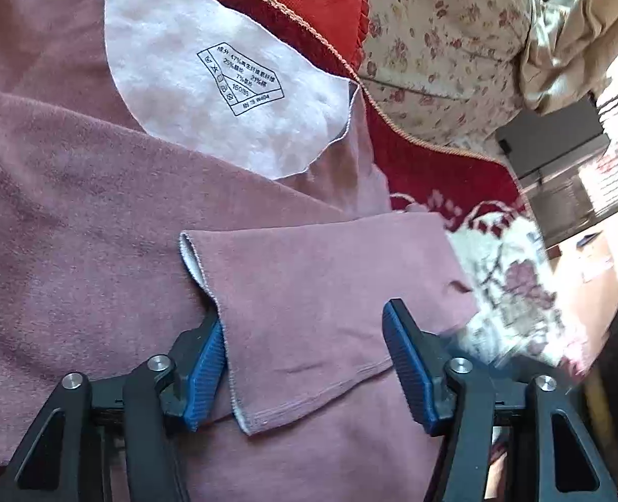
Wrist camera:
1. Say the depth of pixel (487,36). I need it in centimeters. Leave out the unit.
44.0
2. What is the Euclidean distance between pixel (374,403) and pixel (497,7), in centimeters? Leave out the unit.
66.9
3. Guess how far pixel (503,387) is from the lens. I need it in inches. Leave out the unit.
2.8
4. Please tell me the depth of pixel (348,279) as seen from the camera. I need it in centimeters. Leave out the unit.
17.5
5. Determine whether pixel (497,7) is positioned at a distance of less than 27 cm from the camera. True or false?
false
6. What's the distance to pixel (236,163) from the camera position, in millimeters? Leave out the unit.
149
